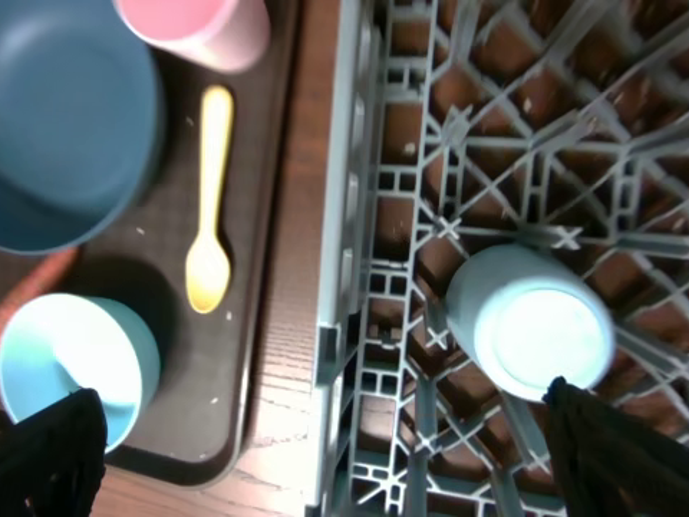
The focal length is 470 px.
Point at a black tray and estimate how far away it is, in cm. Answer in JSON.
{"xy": [184, 444], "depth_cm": 36.2}
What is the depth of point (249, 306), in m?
0.335
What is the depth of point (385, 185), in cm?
30.8
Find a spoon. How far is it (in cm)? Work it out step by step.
Pixel: (207, 259)
Endpoints: (207, 312), (211, 87)
Apparent size = sqrt((211 - 207)**2 + (312 - 87)**2) = 225 px
Physical size ~ 16.1 cm
Distance = focal length * physical size / apparent size = 470 * 16.1 / 225 = 33.6 cm
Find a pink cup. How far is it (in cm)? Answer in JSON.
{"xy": [213, 30], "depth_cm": 24.7}
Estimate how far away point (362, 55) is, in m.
0.233
